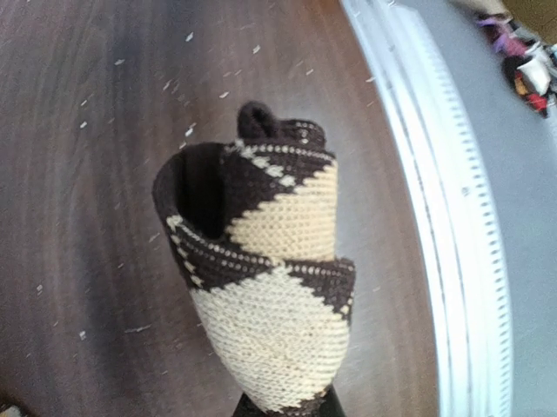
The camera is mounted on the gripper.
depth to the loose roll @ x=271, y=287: 5.6 centimetres
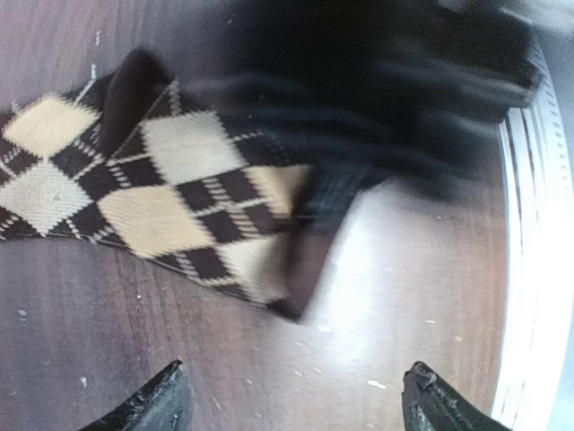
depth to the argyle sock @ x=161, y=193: 13.0 centimetres
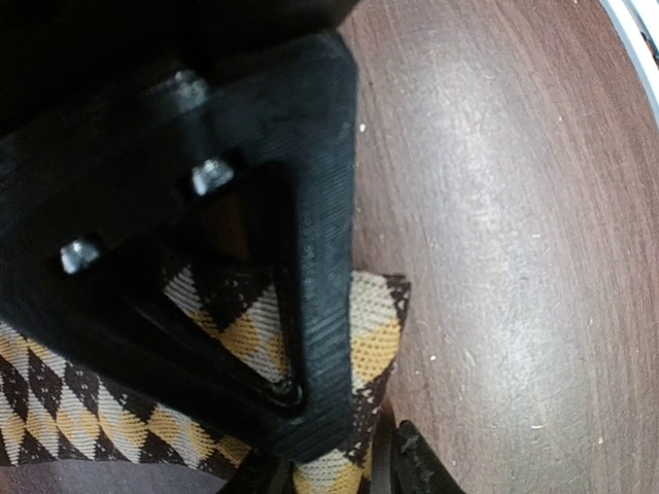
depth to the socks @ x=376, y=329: 7.5 centimetres
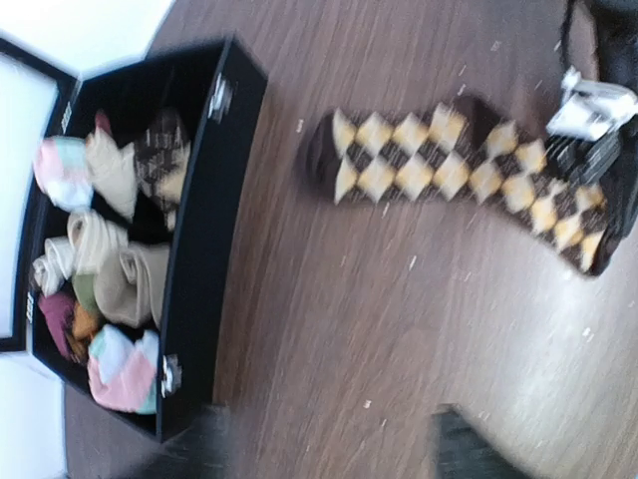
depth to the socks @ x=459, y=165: 25.5 centimetres
